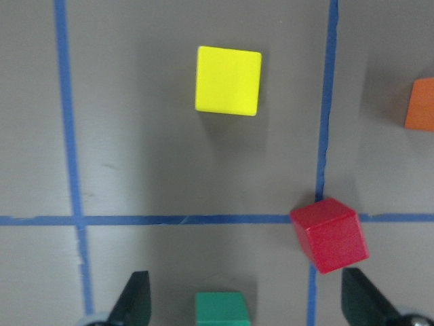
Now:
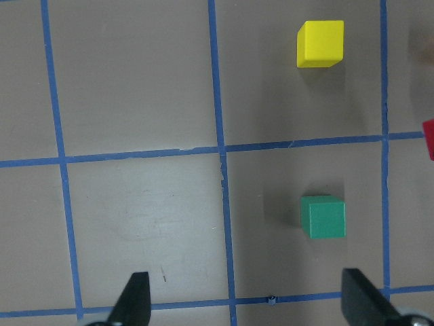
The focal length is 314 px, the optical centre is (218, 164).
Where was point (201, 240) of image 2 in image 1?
out of view
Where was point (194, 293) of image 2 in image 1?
out of view
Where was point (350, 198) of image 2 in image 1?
[263, 298]
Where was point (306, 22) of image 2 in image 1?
[201, 49]
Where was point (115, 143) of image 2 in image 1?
out of view
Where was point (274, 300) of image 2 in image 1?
out of view
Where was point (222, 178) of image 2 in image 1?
[80, 261]
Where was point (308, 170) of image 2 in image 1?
[207, 258]
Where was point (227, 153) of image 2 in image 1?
[87, 227]
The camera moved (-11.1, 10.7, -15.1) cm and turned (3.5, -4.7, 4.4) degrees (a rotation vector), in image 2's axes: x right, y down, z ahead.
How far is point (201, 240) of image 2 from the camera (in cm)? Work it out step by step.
Same point in image 1: out of view, so can't triangulate
Depth by eye ≈ 48.1 cm
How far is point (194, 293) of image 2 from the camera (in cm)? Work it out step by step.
Same point in image 1: out of view, so can't triangulate
Depth by eye ≈ 49.0 cm
